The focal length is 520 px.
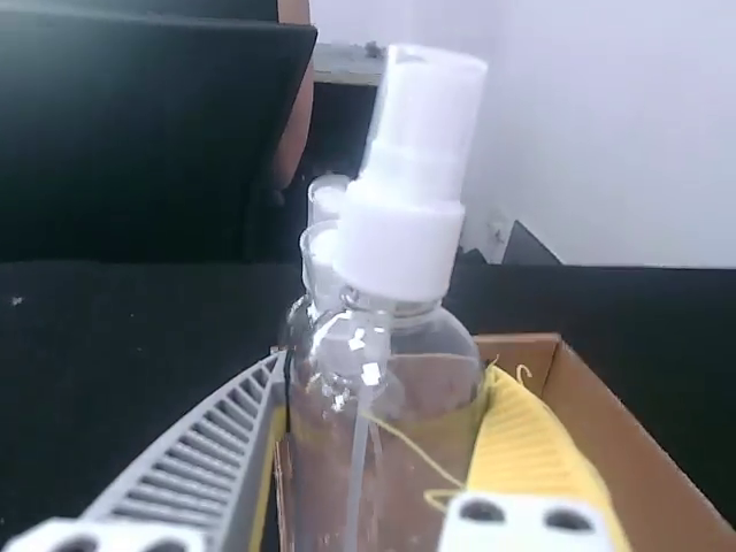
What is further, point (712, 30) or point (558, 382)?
point (712, 30)

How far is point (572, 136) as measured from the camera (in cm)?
110.1

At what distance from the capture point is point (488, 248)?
1495 millimetres

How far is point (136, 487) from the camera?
0.081 meters

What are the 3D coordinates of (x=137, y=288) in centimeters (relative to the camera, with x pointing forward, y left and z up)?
(38.6, 16.0, -1.4)

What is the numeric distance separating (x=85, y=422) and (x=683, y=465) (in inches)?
12.88

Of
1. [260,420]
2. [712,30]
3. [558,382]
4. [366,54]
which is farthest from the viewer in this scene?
[366,54]

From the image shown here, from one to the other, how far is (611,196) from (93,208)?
0.889 meters

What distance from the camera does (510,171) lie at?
1343 millimetres

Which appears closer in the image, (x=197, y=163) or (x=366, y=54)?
(x=197, y=163)

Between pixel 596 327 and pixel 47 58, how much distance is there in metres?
0.548

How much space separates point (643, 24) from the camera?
2.956ft

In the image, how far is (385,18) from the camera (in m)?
1.589

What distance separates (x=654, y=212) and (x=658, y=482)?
816mm

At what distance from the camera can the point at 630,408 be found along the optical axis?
0.332m

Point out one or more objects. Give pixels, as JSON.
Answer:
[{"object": "upright spray bottle", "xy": [378, 460]}]

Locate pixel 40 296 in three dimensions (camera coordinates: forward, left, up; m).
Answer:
(0.365, 0.218, -0.019)

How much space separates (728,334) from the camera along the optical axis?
42.9 centimetres
